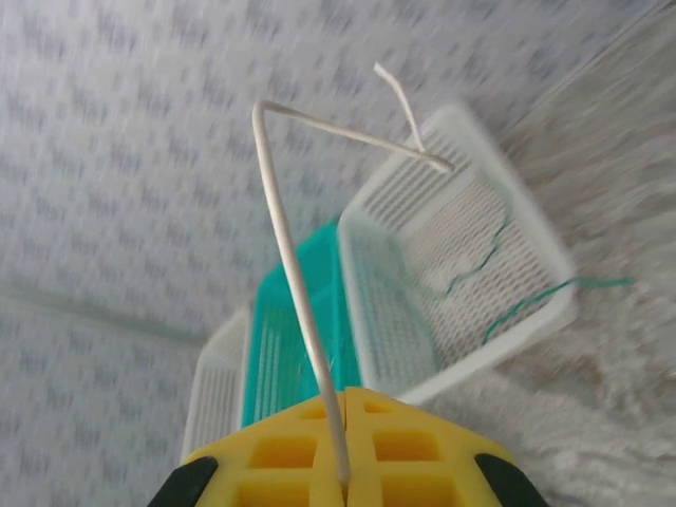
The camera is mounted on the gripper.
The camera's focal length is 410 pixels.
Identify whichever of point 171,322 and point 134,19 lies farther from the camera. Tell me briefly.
I'd go with point 171,322.

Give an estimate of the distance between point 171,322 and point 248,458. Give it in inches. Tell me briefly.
It comes to 38.5 inches.

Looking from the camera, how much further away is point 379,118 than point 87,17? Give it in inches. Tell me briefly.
By about 4.9 inches.

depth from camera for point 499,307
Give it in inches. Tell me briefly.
19.5 inches.

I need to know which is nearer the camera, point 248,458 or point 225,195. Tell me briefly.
Point 248,458 is the nearer one.

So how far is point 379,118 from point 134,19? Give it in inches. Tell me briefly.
They're about 12.9 inches apart.

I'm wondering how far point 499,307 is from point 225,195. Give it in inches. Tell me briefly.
I'd say 17.9 inches.

